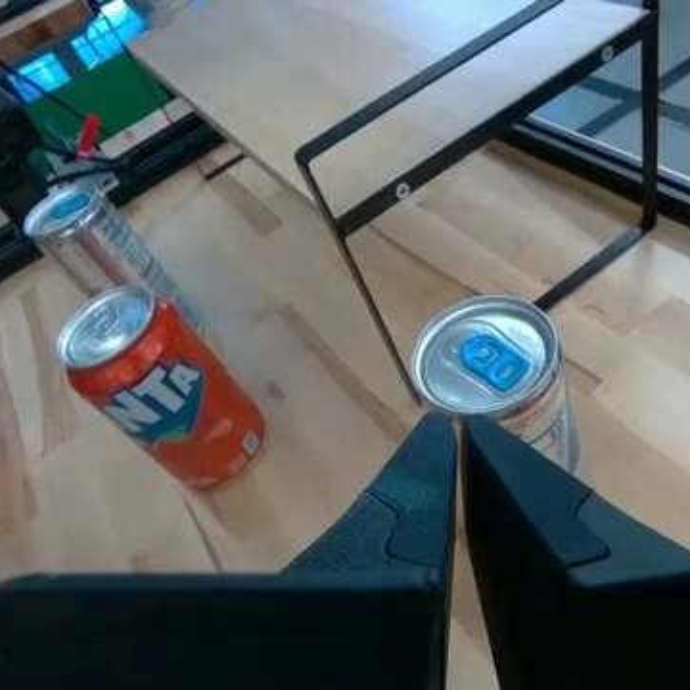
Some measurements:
Operator: Tell me the width of the Fanta can in the real world.
A. 0.059 m
B. 0.032 m
Robot: A.
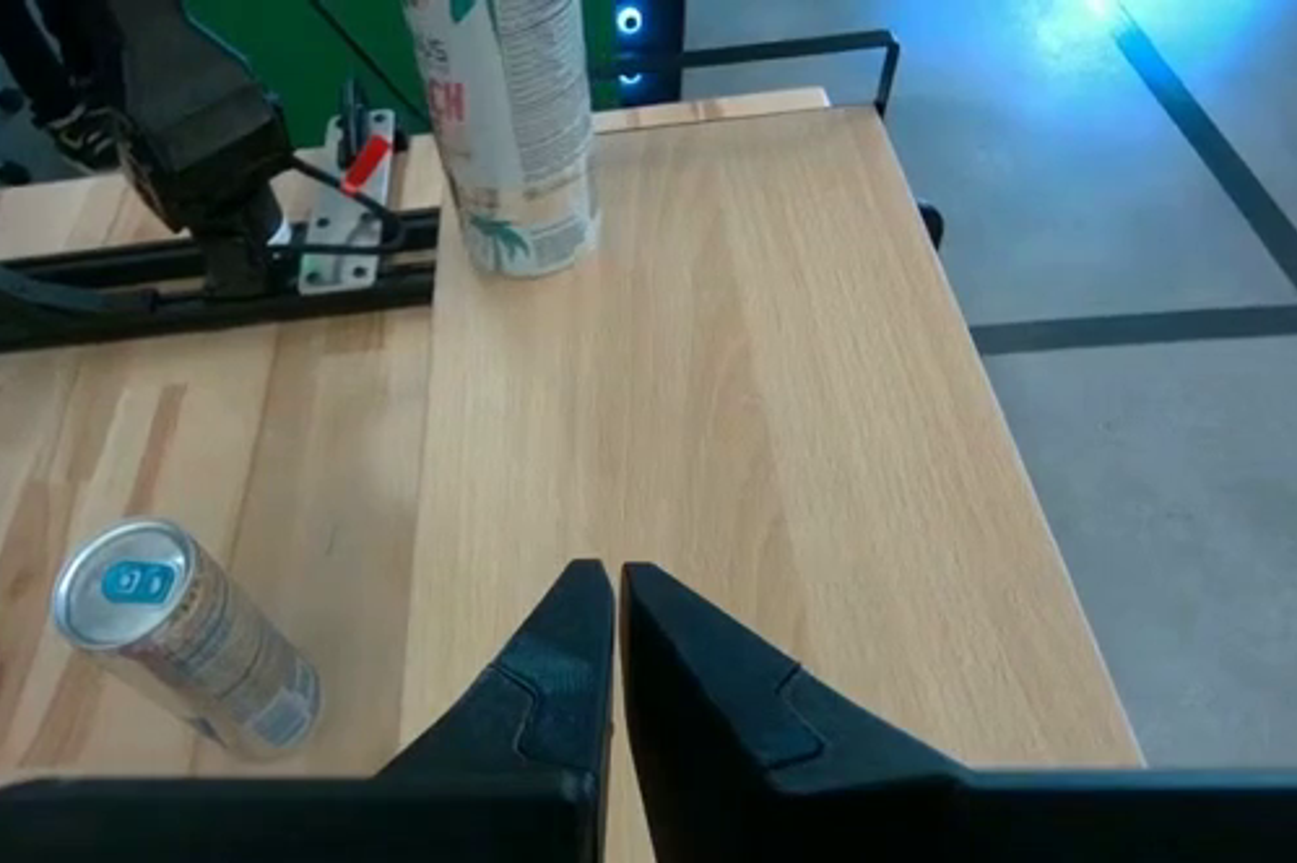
Operator: Tell me the width of the white canned beverage located at (152, 609) in the real world.
A. 0.092 m
B. 0.049 m
Robot: B.
